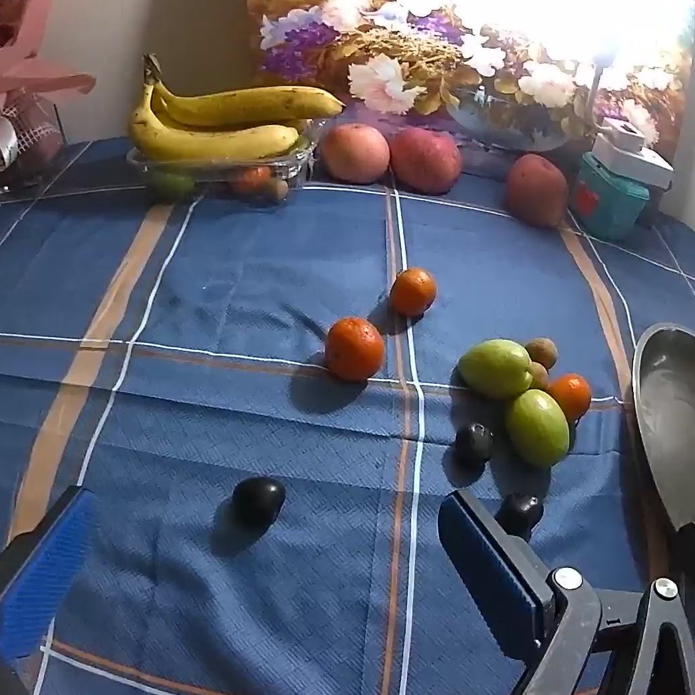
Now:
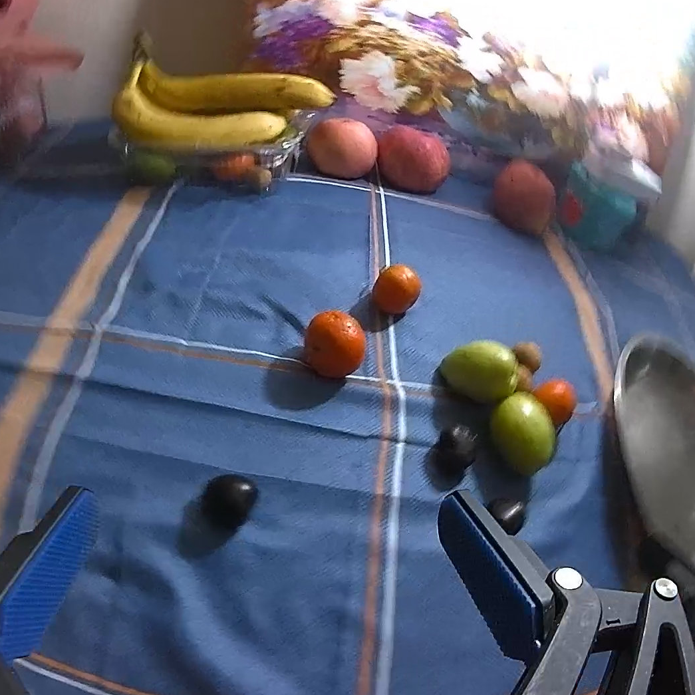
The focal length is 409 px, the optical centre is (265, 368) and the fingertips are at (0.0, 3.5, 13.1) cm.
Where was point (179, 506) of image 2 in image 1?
[211, 508]
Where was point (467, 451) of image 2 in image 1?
[484, 448]
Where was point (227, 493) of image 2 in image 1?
[255, 495]
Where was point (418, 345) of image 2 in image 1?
[436, 346]
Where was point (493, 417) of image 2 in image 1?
[509, 413]
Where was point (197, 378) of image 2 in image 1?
[225, 387]
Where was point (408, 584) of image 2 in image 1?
[427, 577]
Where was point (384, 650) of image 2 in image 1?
[405, 641]
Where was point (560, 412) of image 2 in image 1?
[574, 406]
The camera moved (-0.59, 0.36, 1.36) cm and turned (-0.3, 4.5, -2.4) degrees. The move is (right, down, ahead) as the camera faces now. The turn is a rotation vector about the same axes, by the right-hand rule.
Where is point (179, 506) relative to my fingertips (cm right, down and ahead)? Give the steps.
Match in image 1: (211, 508)
Lens distortion: small
Without the rotation = (211, 508) rotated by (0.3, -4.5, 2.4) degrees = (172, 504)
Parallax in x = 172 - 179 = -7 px, too small to triangulate
Depth ≈ 20.6 cm
Right of the camera ≈ -4.5 cm
Down from the camera ≈ 7.3 cm
Offset = (right, down, depth) - fingertips = (-4.5, 7.3, 20.6) - (0.0, 3.5, 13.1) = (-4.5, 3.8, 7.5) cm
Between the fingers? no
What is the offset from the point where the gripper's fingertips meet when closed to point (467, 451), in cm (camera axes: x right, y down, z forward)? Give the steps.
Match in image 1: (484, 448)
Lens distortion: too large to triangulate
Depth ≈ 21.3 cm
Right of the camera ≈ 11.7 cm
Down from the camera ≈ 4.8 cm
Offset = (right, down, depth) - fingertips = (11.7, 4.8, 21.3) - (0.0, 3.5, 13.1) = (11.7, 1.3, 8.2) cm
Between the fingers? no
